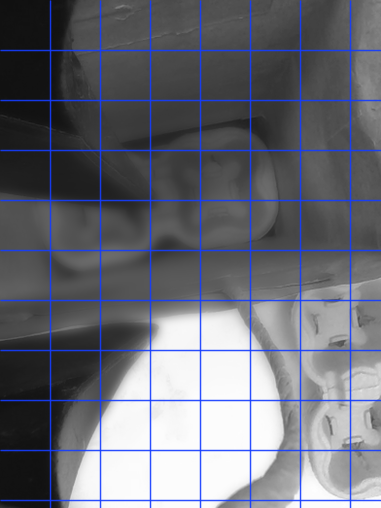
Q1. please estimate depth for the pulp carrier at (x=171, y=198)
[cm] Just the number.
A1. 36.3

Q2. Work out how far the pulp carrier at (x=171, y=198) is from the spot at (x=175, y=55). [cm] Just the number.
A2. 14.4

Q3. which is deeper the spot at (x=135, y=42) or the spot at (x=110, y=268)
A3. spot at (x=110, y=268)

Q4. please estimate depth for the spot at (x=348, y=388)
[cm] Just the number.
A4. 34.0

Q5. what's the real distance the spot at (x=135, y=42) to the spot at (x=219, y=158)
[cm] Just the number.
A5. 16.4

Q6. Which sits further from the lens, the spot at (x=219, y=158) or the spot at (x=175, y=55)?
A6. spot at (x=219, y=158)

